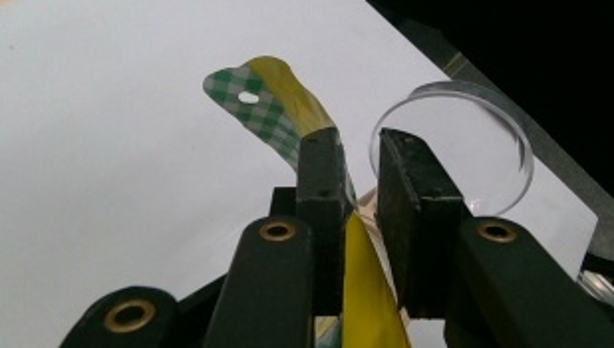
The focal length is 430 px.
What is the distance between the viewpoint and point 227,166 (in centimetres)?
33.2

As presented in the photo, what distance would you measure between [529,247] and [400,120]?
14.5cm

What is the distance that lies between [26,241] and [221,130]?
5.89 inches

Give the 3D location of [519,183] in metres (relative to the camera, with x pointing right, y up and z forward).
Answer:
(0.102, -0.005, 0.204)

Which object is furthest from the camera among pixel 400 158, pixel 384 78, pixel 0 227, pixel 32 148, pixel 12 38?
pixel 384 78

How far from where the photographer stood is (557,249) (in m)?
0.415

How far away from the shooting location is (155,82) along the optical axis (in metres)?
0.341

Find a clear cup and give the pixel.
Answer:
(465,144)

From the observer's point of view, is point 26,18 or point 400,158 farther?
point 26,18

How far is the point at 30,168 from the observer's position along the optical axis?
0.927 ft

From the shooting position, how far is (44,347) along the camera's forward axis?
246 millimetres

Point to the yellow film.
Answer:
[295, 94]

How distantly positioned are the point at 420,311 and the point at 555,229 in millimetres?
409

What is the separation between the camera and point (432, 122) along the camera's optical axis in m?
0.205

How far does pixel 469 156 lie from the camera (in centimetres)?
20.9

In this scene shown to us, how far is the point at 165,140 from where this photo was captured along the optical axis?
0.323m

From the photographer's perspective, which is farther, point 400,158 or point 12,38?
point 12,38

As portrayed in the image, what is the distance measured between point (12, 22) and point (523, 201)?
469 mm

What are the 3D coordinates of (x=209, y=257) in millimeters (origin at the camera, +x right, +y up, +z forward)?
(-66, -57, 299)
